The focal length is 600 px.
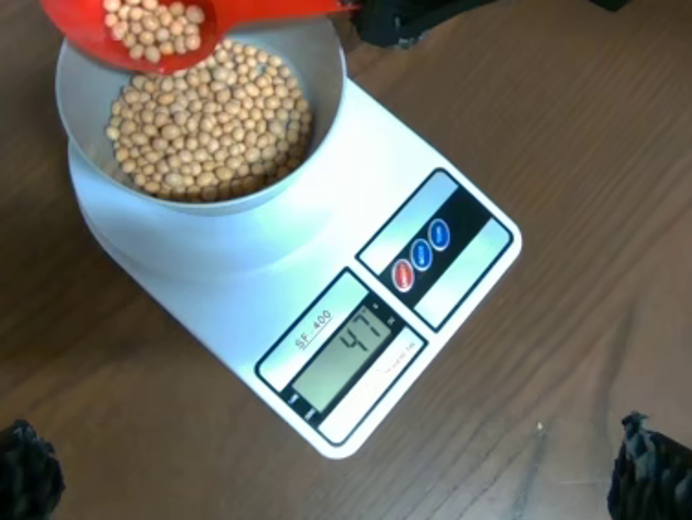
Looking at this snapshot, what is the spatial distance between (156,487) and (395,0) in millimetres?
237

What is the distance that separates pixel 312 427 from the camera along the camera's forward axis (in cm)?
27.8

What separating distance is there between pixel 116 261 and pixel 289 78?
0.13 m

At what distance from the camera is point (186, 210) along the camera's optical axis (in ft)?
0.82

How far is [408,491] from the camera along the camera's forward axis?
0.29 meters

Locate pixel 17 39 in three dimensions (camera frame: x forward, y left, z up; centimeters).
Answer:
(33.5, 18.9, 12.6)

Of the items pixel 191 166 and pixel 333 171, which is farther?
pixel 333 171

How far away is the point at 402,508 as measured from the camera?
0.29 metres

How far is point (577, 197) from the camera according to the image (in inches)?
13.33

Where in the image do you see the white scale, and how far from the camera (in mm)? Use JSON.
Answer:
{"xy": [452, 254], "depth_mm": 305}

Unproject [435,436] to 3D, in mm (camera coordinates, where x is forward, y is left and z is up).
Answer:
(298, -45, -88)

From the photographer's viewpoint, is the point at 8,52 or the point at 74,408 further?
the point at 8,52

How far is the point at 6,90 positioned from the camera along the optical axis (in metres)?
0.33

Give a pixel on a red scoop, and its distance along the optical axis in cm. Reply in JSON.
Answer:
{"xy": [127, 0], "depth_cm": 22.9}

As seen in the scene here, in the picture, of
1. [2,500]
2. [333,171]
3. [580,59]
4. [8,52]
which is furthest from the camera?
[580,59]

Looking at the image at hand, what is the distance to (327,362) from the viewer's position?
0.932 ft

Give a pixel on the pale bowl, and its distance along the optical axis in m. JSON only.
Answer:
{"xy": [212, 230], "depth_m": 0.277}

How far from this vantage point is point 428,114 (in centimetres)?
34.4

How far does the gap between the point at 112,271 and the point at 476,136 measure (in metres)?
0.21

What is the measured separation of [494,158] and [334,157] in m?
0.10
